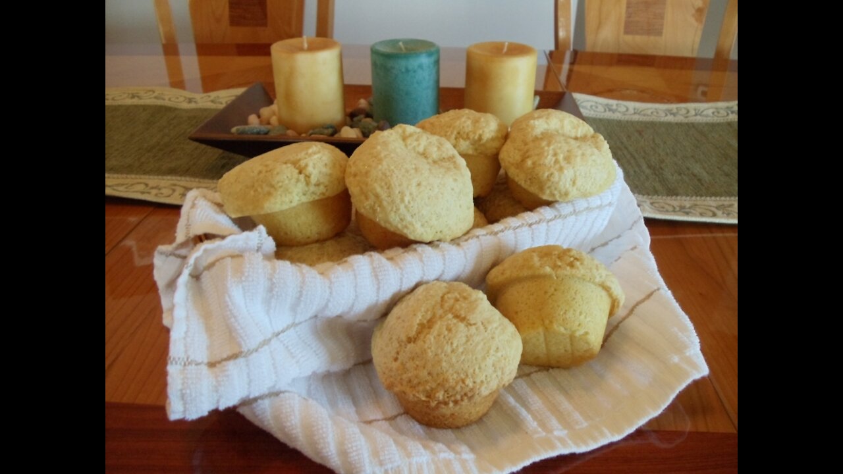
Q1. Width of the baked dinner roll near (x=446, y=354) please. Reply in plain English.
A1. A grasp on the baked dinner roll near (x=446, y=354) requires a jaw opening of about 0.075 m.

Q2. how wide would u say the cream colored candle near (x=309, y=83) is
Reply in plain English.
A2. To fit around the cream colored candle near (x=309, y=83), the fingers should spread 0.067 m.

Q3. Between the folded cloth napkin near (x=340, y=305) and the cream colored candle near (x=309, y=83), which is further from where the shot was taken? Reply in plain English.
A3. For the cream colored candle near (x=309, y=83) versus the folded cloth napkin near (x=340, y=305), the deeper object is the cream colored candle.

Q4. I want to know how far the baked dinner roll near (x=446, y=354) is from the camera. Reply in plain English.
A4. In camera coordinates, the baked dinner roll near (x=446, y=354) has a depth of 0.399 m.

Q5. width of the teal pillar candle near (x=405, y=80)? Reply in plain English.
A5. The real-world width of the teal pillar candle near (x=405, y=80) is close to 0.067 m.

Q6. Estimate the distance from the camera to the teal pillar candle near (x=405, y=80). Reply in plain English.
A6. In this image, the depth of the teal pillar candle near (x=405, y=80) is roughly 0.724 m.

